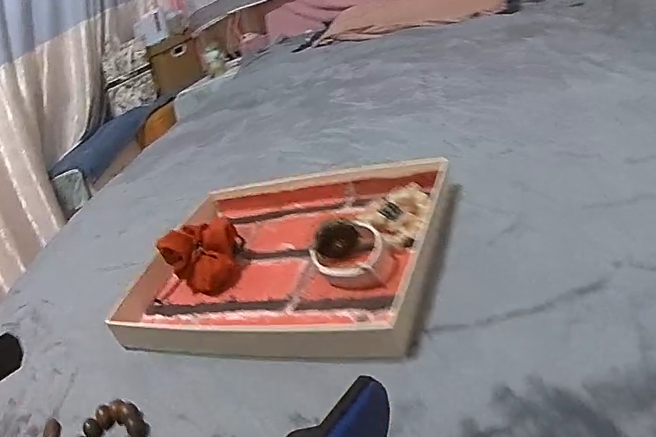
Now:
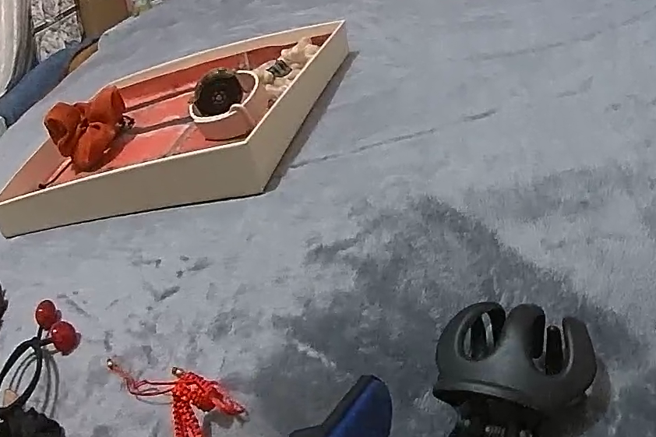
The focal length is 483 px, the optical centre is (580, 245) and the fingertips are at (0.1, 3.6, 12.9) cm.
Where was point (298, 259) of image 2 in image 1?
out of view
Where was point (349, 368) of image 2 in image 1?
out of view
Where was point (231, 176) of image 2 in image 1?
[373, 345]
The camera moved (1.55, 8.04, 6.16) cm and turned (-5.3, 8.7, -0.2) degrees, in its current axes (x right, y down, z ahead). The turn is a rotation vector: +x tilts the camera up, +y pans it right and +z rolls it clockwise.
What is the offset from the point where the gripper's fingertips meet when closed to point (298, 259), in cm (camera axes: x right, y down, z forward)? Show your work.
In image 1: out of view, so can't triangulate
Depth by eye ~ 18.7 cm
Right of the camera ~ -12.5 cm
Down from the camera ~ 0.6 cm
From the fingertips = (right, down, depth) - fingertips = (-12.5, 0.6, 18.7) - (0.1, 3.6, 12.9) = (-12.6, -3.0, 5.8) cm
If I closed now, would that point be between the fingertips? no
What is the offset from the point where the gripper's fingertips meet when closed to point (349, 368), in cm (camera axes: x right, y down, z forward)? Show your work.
In image 1: out of view, so can't triangulate
Depth by eye ~ 14.8 cm
Right of the camera ~ -7.9 cm
Down from the camera ~ 4.2 cm
From the fingertips = (right, down, depth) - fingertips = (-7.9, 4.2, 14.8) - (0.1, 3.6, 12.9) = (-8.0, 0.6, 1.9) cm
If I closed now, would that point be between the fingertips? no
